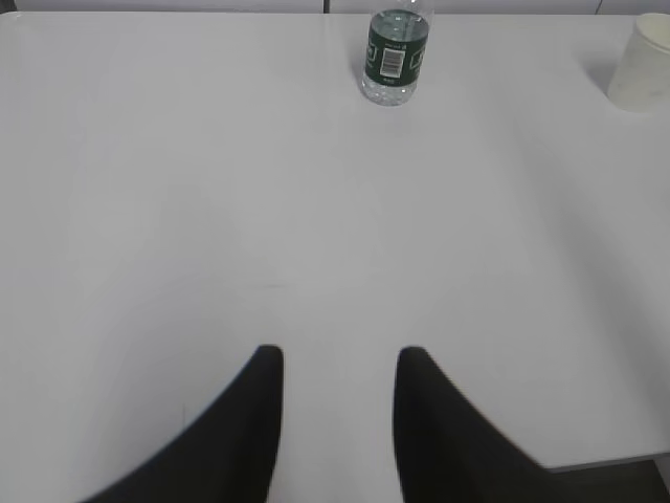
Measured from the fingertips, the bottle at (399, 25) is 44.7 centimetres away.
